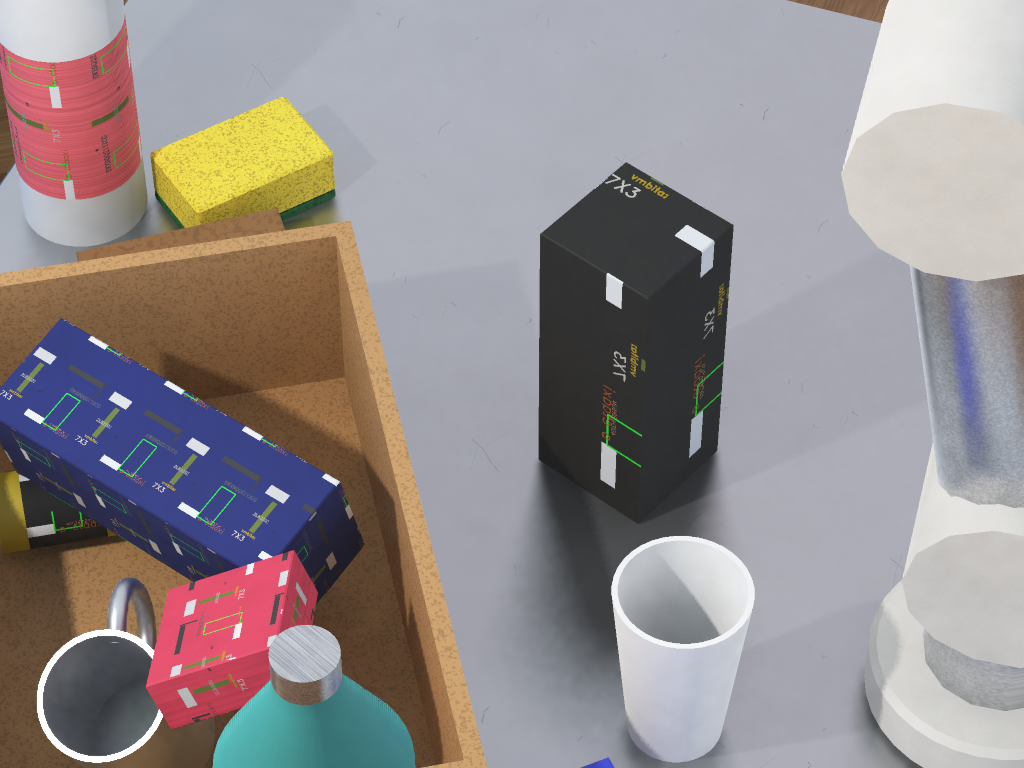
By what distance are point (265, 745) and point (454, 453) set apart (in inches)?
18.95

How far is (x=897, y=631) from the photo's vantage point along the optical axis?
1.65 m

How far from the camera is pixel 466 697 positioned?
4.982 ft

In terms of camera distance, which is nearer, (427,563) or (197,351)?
(427,563)

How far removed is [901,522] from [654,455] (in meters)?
0.15

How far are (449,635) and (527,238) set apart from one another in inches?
16.26

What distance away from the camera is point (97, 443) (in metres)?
1.63

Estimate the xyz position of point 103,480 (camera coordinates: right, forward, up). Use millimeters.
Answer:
(-212, 1620, -50)

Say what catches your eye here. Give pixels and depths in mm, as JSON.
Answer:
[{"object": "box", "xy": [225, 637], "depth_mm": 1519}]

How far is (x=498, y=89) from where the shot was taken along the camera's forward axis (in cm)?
198.4

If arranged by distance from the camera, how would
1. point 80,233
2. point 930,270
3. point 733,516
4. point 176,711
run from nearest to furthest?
point 930,270, point 176,711, point 733,516, point 80,233

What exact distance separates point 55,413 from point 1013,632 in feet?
1.68

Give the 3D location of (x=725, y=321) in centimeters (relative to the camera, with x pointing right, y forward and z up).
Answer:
(11.6, 169.9, 3.4)

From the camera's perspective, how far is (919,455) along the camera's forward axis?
5.838 ft

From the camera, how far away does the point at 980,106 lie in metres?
1.30

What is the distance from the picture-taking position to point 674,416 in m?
1.71

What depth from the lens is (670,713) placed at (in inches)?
62.93

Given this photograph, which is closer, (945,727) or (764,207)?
(945,727)
